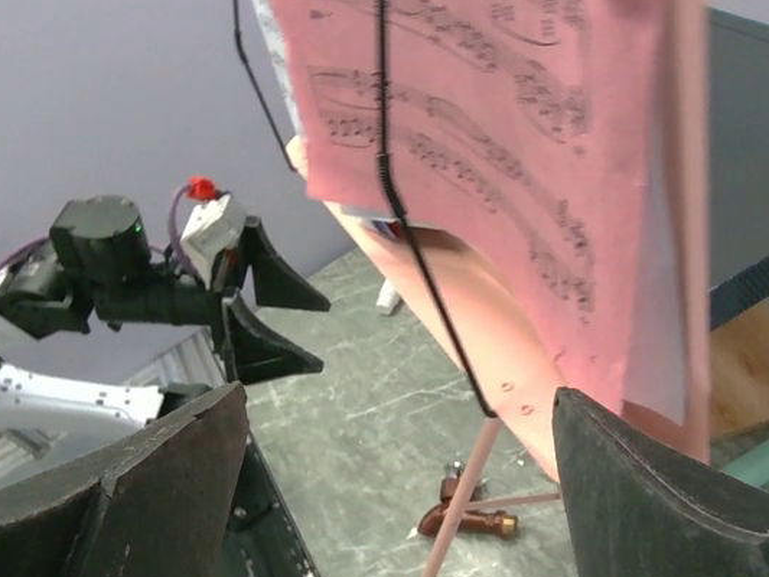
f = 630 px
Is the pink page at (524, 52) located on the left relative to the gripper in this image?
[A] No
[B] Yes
A

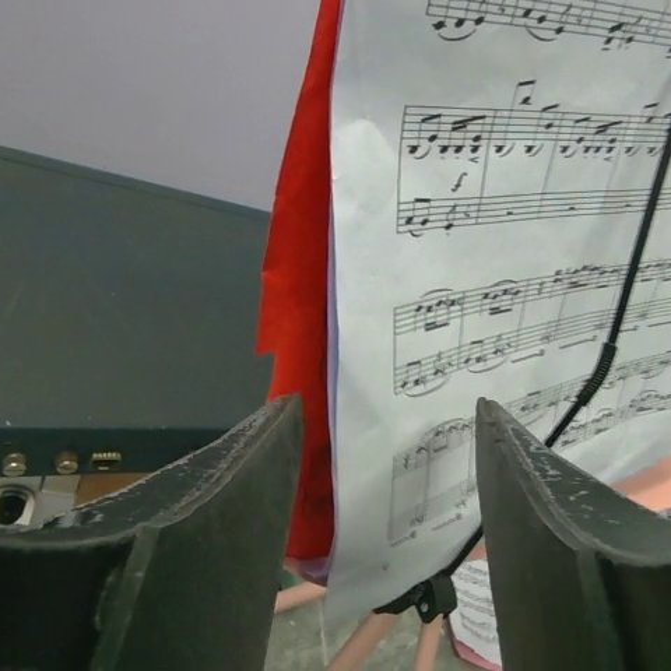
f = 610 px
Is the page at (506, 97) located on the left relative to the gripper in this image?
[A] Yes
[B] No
B

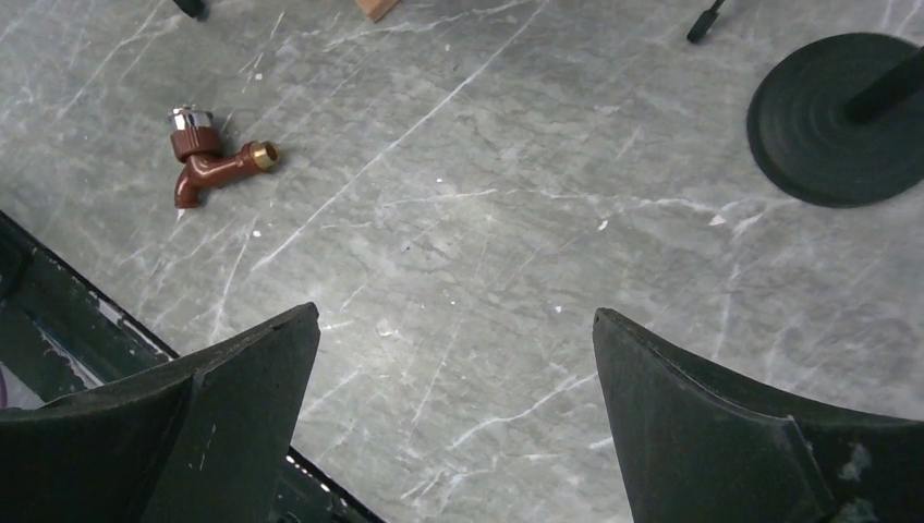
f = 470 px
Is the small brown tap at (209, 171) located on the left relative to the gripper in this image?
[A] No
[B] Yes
B

